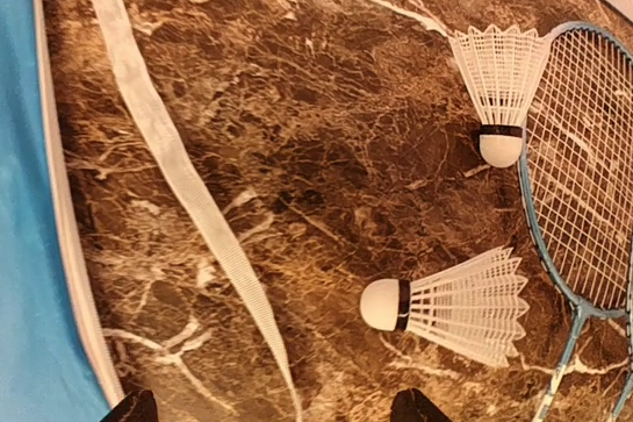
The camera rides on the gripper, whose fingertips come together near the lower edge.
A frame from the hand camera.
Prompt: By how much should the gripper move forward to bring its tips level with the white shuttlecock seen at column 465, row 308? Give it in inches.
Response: 2.8

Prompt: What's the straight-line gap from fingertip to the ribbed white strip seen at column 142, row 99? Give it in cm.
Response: 17.4

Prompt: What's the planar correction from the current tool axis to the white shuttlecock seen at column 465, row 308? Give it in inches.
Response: 3.5 to the right, 1.1 down

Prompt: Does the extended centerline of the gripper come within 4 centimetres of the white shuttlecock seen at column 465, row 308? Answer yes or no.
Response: no

